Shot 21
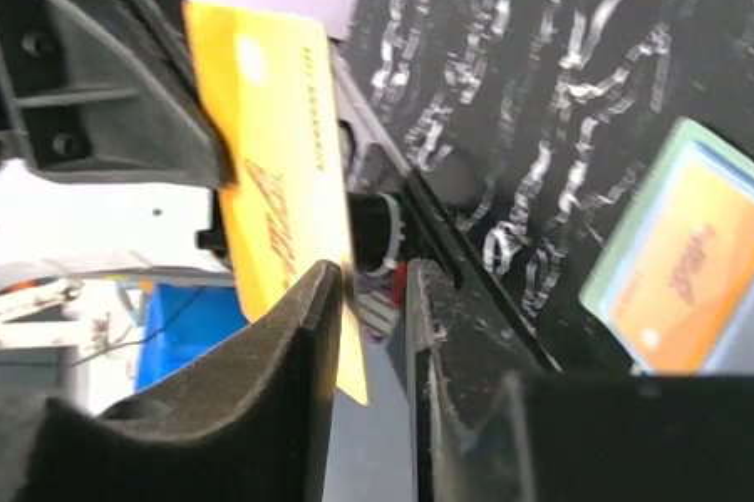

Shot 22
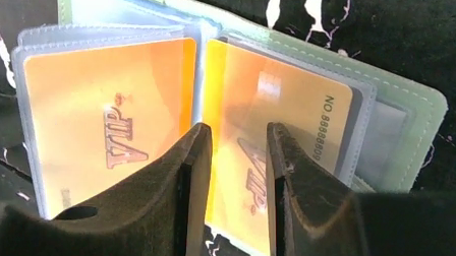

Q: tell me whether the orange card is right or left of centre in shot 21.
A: Right
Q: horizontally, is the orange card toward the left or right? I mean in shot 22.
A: Left
